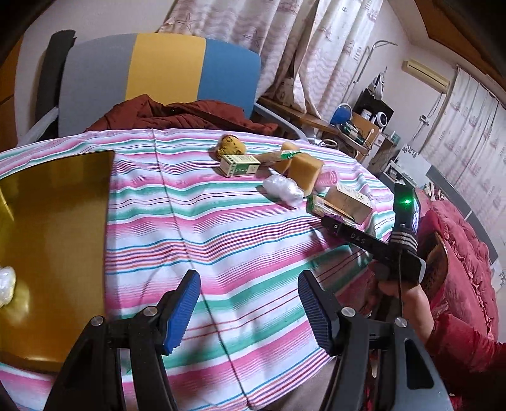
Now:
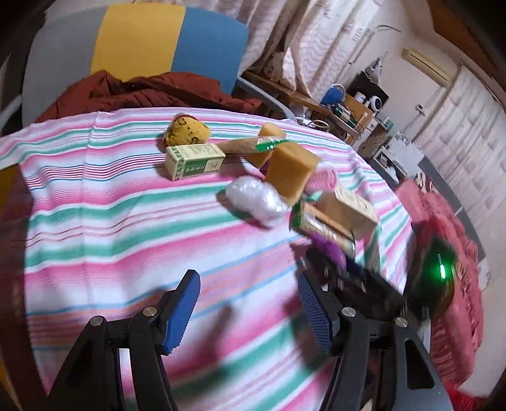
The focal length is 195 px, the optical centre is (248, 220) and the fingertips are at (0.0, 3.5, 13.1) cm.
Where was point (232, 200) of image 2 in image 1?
[267, 189]
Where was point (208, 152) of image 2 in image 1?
[249, 160]
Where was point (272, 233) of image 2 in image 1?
[295, 211]
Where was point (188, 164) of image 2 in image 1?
[237, 166]
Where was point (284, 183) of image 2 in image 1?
[300, 180]
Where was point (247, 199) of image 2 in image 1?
[277, 188]
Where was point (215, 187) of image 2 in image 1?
[254, 183]
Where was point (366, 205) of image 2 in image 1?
[361, 196]
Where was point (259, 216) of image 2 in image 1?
[286, 198]
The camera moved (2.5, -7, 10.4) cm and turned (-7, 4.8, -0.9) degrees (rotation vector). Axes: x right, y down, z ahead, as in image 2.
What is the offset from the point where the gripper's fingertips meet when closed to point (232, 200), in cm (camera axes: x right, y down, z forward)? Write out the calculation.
In image 1: (267, 189)
Lens distortion: small
With the camera's turn undone = (267, 189) rotated by (7, -4.8, 0.9) degrees = (252, 164)
Shift in y = 164 - 200 = -36 px
Pixels from centre = 164 - 220 = -56 px
Depth = (focal length * move down - pixels from centre * move ahead) / shift = (195 * (-7) - (-56) * 10.4) / (-36) = (-1365 - (-582.4)) / (-36) = -782.6 / (-36) = 21.7 cm
Right of the camera = (x - centre x) * depth / focal length = (232 - 248) * 21.7 / 195 = -1.8 cm
Down from the camera = (y - centre y) * depth / focal length = (200 - 220) * 21.7 / 195 = -2.2 cm
From the fingertips = (right, down, depth) - fingertips = (-1.8, -2.2, 21.7) - (0.0, 3.5, 13.1) = (-1.8, -5.7, 8.6) cm
Between the fingers? no
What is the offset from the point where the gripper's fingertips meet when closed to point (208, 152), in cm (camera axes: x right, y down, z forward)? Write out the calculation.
In image 1: (249, 160)
Lens distortion: too large to triangulate
Depth by eye ~ 22.7 cm
Right of the camera ~ -4.9 cm
Down from the camera ~ -8.5 cm
From the fingertips = (right, down, depth) - fingertips = (-4.9, -8.5, 22.7) - (0.0, 3.5, 13.1) = (-4.9, -12.0, 9.6) cm
Between the fingers? no
